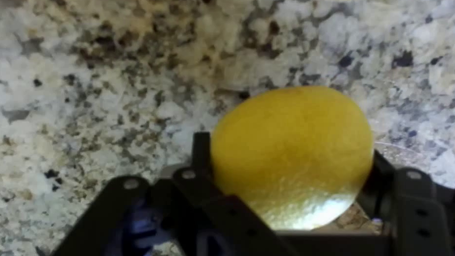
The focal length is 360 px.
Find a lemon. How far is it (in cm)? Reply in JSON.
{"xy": [290, 147], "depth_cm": 11.8}
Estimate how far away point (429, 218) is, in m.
0.093
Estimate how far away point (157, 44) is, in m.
0.168
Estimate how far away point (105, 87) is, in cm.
17.9
